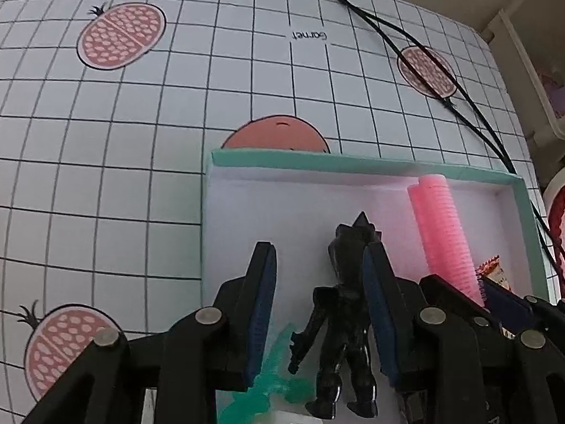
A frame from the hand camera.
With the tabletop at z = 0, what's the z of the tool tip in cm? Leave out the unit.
5.1
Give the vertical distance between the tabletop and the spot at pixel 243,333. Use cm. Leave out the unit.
9.4
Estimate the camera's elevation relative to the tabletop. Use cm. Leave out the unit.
17.6
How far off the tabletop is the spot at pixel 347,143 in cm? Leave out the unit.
0.0
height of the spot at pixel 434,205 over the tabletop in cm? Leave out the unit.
3.1
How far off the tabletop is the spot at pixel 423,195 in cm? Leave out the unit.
2.8
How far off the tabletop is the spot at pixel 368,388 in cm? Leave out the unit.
1.9
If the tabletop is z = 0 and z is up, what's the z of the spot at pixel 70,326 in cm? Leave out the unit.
0.0
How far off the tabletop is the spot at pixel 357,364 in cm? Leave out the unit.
1.8
